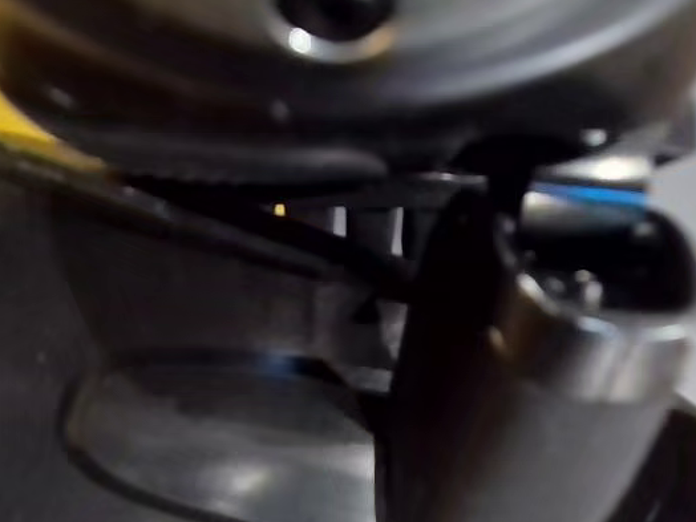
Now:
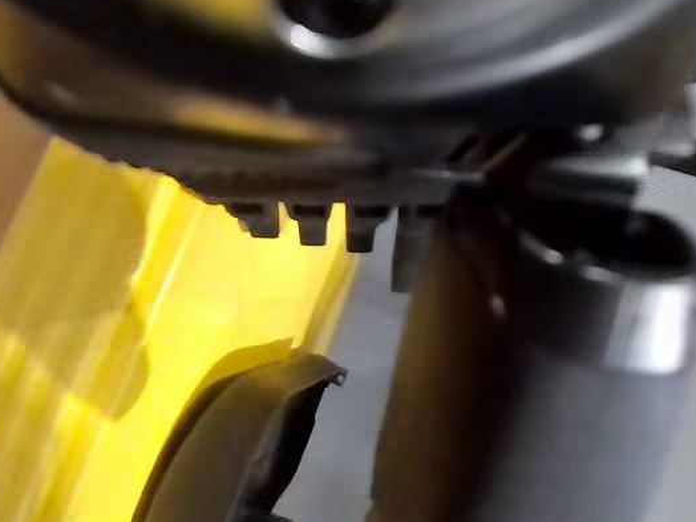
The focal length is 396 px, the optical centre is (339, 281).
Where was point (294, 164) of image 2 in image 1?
on the gripper
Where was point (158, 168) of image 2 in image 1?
on the gripper
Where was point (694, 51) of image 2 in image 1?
on the gripper
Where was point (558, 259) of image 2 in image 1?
on the gripper
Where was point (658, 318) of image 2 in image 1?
moved
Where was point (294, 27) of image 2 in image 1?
moved
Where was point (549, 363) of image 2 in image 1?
on the gripper
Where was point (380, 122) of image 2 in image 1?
on the gripper
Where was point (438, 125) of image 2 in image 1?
on the gripper
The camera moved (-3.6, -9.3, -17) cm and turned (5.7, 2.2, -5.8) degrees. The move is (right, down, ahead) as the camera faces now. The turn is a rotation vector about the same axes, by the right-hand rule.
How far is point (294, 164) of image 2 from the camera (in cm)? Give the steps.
Match in image 1: it moves with the camera, so can't triangulate
Depth ≈ 5.8 cm
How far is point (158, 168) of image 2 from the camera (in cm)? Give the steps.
Match in image 1: it moves with the camera, so can't triangulate
Depth ≈ 6.2 cm
